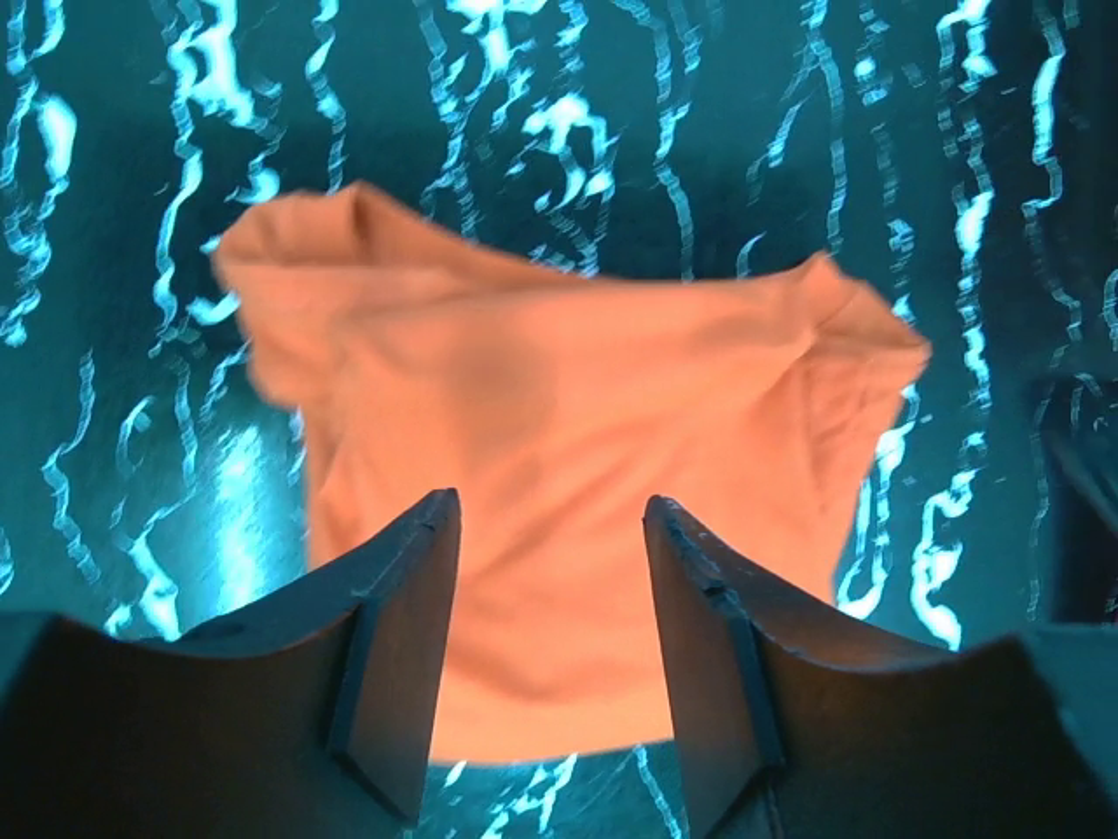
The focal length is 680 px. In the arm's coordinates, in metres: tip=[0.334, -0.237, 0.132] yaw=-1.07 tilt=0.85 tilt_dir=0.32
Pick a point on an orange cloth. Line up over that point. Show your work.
Orange cloth: pixel (441, 359)
Going straight down, the gripper lands at: (502, 471)
Error right in the picture ≈ -0.021 m
Error up in the picture ≈ 0.038 m
Picture right, in the arm's axes = (cos(yaw), sin(yaw)) = (cos(-1.07), sin(-1.07)) = (0.480, -0.877)
Picture up, in the arm's axes = (-sin(yaw), cos(yaw)) = (0.877, 0.480)
Move = error right * picture right + error up * picture up = -0.021 * (0.480, -0.877) + 0.038 * (0.877, 0.480) = (0.023, 0.037) m
New position = tip + move = (0.334, -0.237) + (0.023, 0.037) = (0.357, -0.200) m
Length of the move = sqrt(0.023^2 + 0.037^2) = 0.044 m
Lined up to begin with (within 0.02 m)? 0.044 >= 0.02, so no
